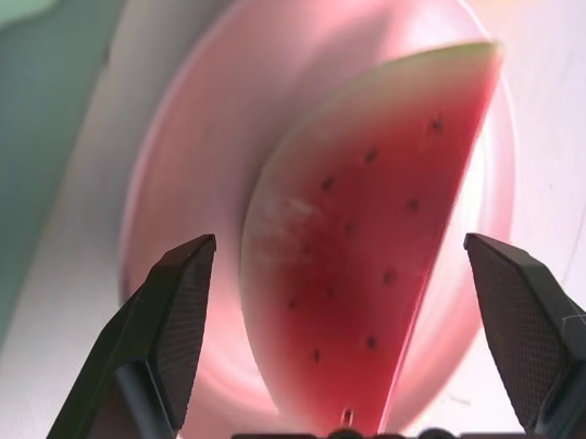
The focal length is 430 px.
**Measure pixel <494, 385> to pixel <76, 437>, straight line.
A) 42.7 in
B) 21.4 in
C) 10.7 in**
C

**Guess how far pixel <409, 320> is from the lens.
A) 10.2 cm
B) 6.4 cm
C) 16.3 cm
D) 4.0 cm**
A

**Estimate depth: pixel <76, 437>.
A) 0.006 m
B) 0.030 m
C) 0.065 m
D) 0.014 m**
C

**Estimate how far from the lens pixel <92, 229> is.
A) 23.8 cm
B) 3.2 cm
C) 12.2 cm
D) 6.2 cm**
C

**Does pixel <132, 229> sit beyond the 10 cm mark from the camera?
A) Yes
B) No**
A

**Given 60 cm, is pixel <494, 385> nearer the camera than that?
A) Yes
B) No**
A

